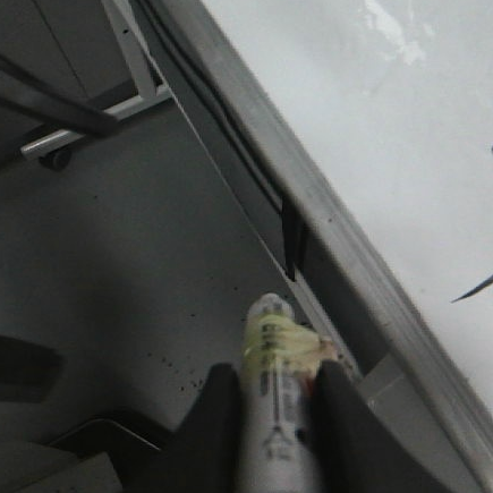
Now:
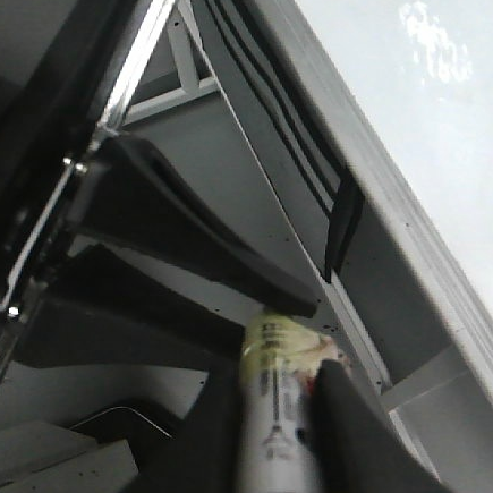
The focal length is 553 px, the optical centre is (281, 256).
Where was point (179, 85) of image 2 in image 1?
[136, 93]
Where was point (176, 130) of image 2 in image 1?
[136, 138]
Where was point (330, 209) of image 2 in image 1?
[280, 207]
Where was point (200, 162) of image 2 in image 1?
[163, 168]
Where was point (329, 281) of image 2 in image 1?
[293, 279]
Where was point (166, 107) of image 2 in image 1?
[123, 115]
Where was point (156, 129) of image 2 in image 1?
[116, 139]
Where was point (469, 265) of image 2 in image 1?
[392, 258]
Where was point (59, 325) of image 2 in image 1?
moved
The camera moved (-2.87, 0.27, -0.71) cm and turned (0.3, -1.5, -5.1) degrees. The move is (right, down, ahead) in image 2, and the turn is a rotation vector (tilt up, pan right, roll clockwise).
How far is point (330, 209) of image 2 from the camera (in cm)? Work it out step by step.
Same point in image 1: (280, 207)
Lens distortion: small
With the camera's turn undone = (280, 207) rotated by (-0.3, 1.5, 5.1) degrees = (299, 211)
Parallax in x = 299 - 330 = -31 px
Pixels from centre = 299 - 281 = 18 px
Depth = (focal length * move right - pixels from centre * move ahead) / parallax = (553 * (-2.87) - 18 * (-0.71)) / (-31) = (-1587.11 - (-12.78)) / (-31) = -1574.33 / (-31) = 50.8 cm
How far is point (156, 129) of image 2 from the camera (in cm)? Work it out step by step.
Same point in image 1: (116, 139)
Lens distortion: small
With the camera's turn undone = (116, 139) rotated by (-0.3, 1.5, 5.1) degrees = (143, 129)
Parallax in x = 143 - 156 = -13 px
Pixels from centre = 143 - 281 = -138 px
Depth = (focal length * move right - pixels from centre * move ahead) / parallax = (553 * (-2.87) - (-138) * (-0.71)) / (-13) = (-1587.11 - 97.98) / (-13) = -1685.09 / (-13) = 129.6 cm
